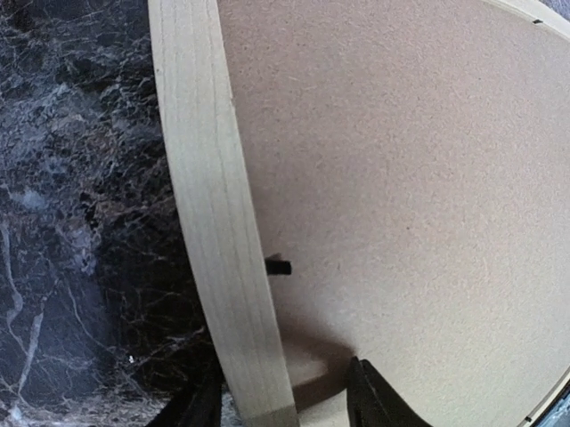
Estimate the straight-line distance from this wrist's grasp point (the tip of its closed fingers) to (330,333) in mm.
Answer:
22

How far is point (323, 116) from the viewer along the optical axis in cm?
8.7

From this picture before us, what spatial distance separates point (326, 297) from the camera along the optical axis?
9.2 centimetres

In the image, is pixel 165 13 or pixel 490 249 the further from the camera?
pixel 490 249

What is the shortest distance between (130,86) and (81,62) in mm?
21

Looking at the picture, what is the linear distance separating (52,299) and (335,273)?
0.096 meters

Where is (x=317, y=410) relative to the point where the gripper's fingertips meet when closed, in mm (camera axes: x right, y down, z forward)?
(12, 17, 2)

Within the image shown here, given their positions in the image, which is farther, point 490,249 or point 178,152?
point 490,249

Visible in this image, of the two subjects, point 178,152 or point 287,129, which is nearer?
point 178,152

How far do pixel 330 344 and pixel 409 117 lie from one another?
0.080 metres

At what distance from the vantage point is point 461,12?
0.311 ft

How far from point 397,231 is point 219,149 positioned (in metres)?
0.063

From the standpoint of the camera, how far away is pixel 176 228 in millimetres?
93

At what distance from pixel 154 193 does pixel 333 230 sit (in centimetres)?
5.6

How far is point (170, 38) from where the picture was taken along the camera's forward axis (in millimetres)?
64

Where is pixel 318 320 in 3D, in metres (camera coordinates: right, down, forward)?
(0.013, 0.033, 0.092)

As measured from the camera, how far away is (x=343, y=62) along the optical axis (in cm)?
8.7

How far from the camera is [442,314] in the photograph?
4.04 inches

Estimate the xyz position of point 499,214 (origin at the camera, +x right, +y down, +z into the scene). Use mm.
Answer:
(93, 0, 105)

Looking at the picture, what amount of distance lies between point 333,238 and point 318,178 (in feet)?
0.062

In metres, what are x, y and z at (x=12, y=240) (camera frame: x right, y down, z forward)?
(-0.090, 0.009, 0.076)

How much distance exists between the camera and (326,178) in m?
0.089

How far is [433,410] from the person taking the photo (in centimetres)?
11.0

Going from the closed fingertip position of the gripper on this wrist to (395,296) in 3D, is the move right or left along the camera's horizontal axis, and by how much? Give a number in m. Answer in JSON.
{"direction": "right", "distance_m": 0.038}

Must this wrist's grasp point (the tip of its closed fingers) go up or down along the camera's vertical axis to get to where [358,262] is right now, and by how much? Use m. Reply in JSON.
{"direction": "up", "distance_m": 0.039}
